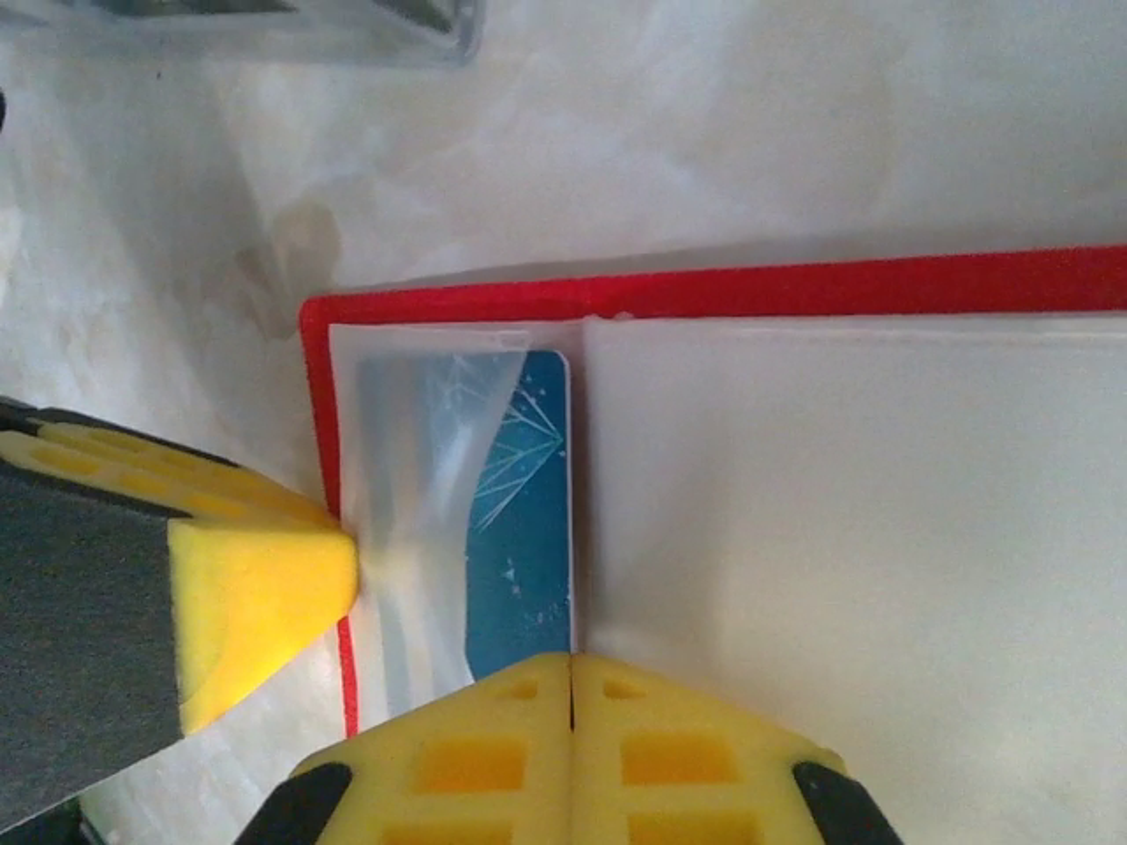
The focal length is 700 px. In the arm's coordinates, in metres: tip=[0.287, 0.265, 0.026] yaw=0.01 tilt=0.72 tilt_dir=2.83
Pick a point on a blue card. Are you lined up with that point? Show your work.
Blue card: pixel (525, 511)
Going straight down, the gripper lands at: (622, 651)
Gap right in the picture ≈ -0.016 m
Gap up in the picture ≈ 0.019 m
Picture right, in the arm's axes = (cos(yaw), sin(yaw)) = (cos(0.01), sin(0.01)) = (1.000, 0.010)
Picture up, in the arm's axes = (-sin(yaw), cos(yaw)) = (-0.010, 1.000)
Move = gap right · picture right + gap up · picture up = -0.016 · (1.000, 0.010) + 0.019 · (-0.010, 1.000) = (-0.016, 0.019) m
Target = tip + move = (0.287, 0.265) + (-0.016, 0.019) = (0.271, 0.284) m
Distance to move = √((-0.016)² + 0.019²) = 0.025 m
Lined up (within 0.02 m)? 0.025 ≥ 0.02, so no
